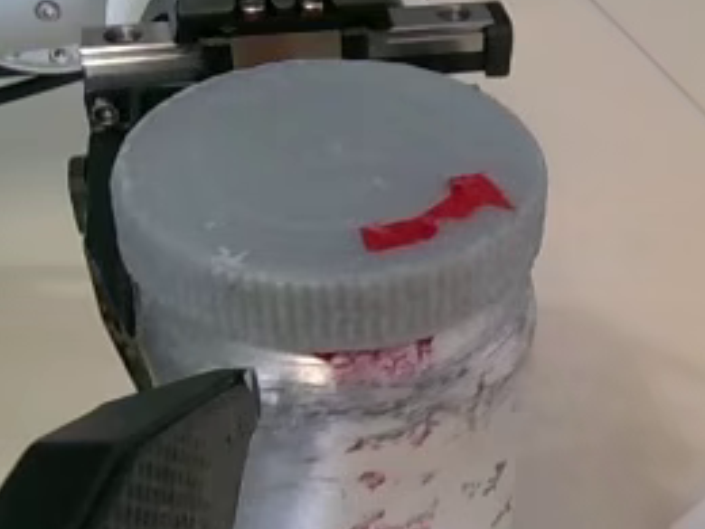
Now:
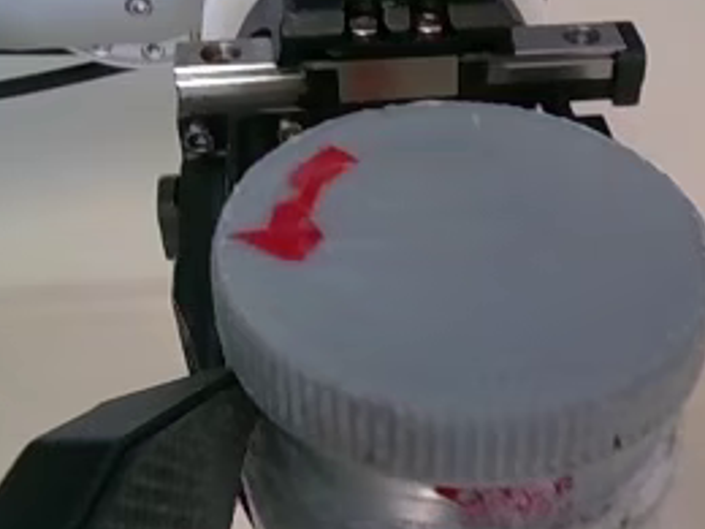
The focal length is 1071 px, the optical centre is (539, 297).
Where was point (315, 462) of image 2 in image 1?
moved
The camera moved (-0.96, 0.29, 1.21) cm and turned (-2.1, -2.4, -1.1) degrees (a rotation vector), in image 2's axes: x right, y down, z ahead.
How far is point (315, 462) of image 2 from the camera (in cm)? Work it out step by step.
Same point in image 1: it moved, so can't triangulate
Estimated depth ≈ 9.5 cm
